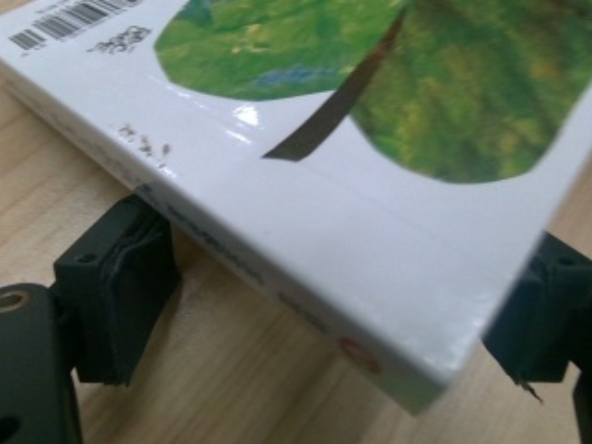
**Compute the depth of pixel (557, 150) in camera coordinates. Report lengths in cm. Digits only.**
7.6

**which one is more distant pixel (380, 407) or pixel (206, 158)**
pixel (380, 407)

**What's the depth of pixel (350, 91) in this frame (cm)? Digits only.**
8.1

**How far do you reckon pixel (339, 287) is from pixel (348, 278) (cm)? Digits only.**
0.2

